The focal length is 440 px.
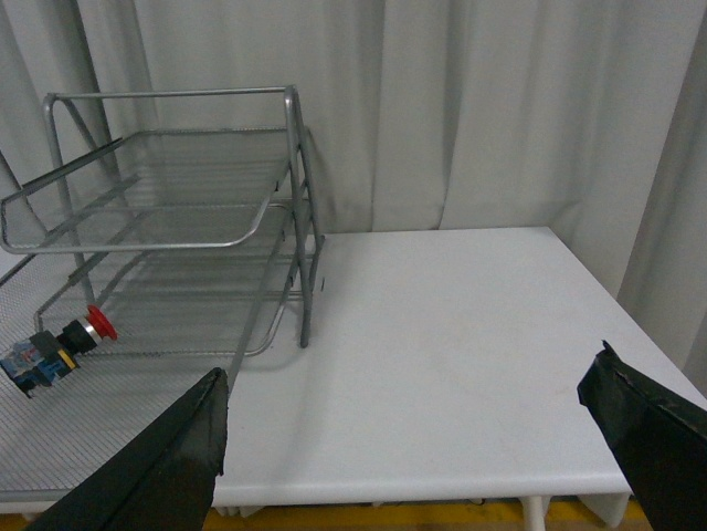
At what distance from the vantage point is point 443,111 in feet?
2.076

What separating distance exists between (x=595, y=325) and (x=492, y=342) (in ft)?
0.440

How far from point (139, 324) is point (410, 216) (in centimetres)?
43.1

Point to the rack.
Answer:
[167, 237]

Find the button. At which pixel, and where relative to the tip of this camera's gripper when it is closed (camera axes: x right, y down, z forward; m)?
(55, 346), offset (-0.247, 0.038, 0.249)

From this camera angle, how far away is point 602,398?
0.309 ft

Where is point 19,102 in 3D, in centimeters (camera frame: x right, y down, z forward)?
(-46.7, -23.5, 60.8)

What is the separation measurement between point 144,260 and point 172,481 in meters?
0.673

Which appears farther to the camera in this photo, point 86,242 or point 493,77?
point 493,77

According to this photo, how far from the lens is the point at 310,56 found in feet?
1.939

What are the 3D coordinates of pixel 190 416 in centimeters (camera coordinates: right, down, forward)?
(-3.0, 2.7, 8.1)

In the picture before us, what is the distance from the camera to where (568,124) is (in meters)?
0.640

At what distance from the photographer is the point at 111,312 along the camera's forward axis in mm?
563

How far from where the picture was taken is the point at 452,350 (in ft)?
1.616

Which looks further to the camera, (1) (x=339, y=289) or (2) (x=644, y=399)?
(1) (x=339, y=289)

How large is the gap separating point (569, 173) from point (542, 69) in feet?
0.548

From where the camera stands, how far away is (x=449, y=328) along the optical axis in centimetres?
52.7

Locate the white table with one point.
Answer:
(442, 300)

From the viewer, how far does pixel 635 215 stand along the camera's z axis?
64.0cm

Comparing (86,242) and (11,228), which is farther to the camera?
(86,242)
